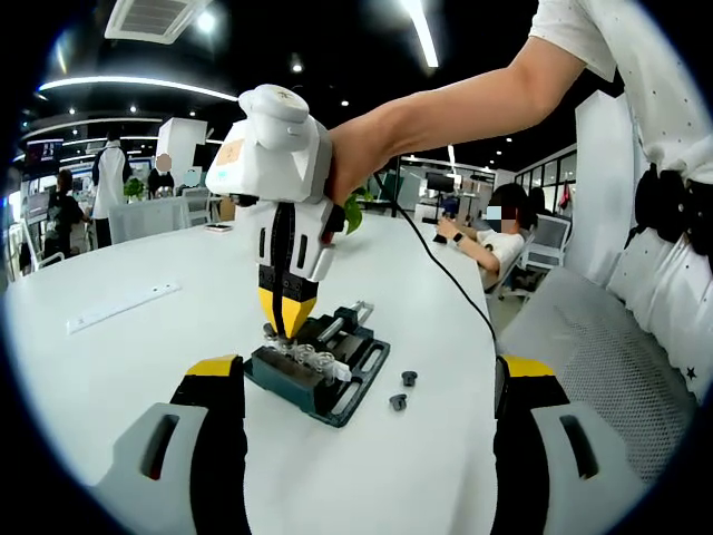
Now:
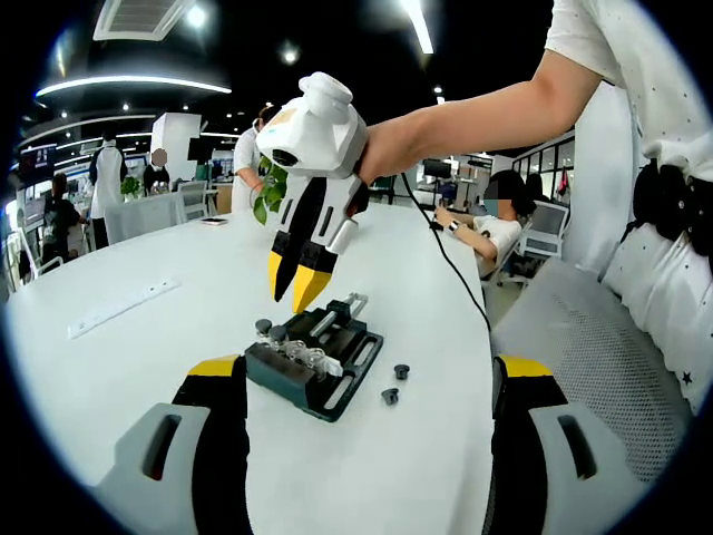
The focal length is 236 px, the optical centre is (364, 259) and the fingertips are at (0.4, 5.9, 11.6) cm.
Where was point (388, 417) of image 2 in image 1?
[395, 422]
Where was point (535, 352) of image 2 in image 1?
[537, 354]
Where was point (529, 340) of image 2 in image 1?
[532, 346]
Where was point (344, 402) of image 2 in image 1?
[352, 408]
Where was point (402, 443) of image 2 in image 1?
[410, 447]
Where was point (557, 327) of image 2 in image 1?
[560, 338]
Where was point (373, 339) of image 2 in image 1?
[380, 346]
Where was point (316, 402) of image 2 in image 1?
[324, 407]
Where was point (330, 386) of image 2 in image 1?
[337, 391]
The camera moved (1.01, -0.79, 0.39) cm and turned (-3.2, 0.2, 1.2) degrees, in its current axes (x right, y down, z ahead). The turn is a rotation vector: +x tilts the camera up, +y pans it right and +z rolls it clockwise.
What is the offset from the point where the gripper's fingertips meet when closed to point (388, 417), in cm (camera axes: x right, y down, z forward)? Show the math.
Match in image 1: (395, 422)
Lens distortion: too large to triangulate
Depth ≈ 20.4 cm
Right of the camera ≈ 2.5 cm
Down from the camera ≈ 16.3 cm
Offset = (right, down, depth) - fingertips = (2.5, 16.3, 20.4) - (0.4, 5.9, 11.6) = (2.1, 10.4, 8.8) cm
If I closed now, would that point be between the fingertips? no
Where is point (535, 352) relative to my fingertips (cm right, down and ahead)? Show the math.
Match in image 1: (537, 354)
Lens distortion: too large to triangulate
Depth ≈ 22.7 cm
Right of the camera ≈ 22.0 cm
Down from the camera ≈ 12.0 cm
Offset = (right, down, depth) - fingertips = (22.0, 12.0, 22.7) - (0.4, 5.9, 11.6) = (21.6, 6.1, 11.1) cm
If I closed now, would that point be between the fingertips? no
